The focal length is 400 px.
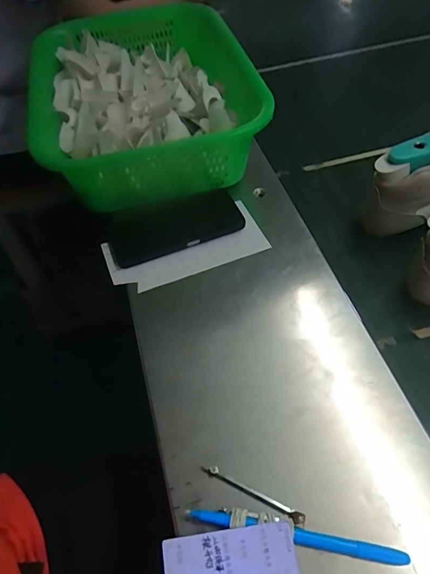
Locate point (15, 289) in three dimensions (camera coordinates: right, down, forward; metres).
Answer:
(-0.583, 0.010, 1.150)

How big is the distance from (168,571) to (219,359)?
0.190m

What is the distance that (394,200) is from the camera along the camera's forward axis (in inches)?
19.17

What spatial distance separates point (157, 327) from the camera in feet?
1.385

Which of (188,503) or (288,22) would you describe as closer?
(188,503)

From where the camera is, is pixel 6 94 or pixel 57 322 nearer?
pixel 6 94

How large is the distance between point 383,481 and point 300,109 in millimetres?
814

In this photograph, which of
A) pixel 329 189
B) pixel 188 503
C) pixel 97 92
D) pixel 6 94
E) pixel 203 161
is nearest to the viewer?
pixel 188 503

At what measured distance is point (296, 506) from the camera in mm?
315

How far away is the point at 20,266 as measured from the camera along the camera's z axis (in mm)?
1089

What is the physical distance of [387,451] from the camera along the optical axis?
0.338 meters

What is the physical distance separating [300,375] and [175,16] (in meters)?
0.622

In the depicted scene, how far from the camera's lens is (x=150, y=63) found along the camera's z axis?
68.6 cm

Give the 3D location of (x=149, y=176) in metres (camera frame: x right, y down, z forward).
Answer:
(-0.082, -0.136, 0.501)

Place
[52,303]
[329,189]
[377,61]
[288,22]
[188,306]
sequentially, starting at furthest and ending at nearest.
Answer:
1. [52,303]
2. [288,22]
3. [377,61]
4. [329,189]
5. [188,306]

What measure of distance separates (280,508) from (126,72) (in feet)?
2.103

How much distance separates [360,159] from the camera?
2.063 ft

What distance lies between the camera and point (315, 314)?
42.9cm

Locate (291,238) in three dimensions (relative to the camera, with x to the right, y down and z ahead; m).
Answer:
(0.096, -0.060, 0.504)

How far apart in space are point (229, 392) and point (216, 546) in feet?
0.443

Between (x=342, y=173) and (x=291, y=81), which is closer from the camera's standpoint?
(x=342, y=173)

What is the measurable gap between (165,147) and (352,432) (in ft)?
1.173

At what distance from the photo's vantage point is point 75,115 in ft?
1.875
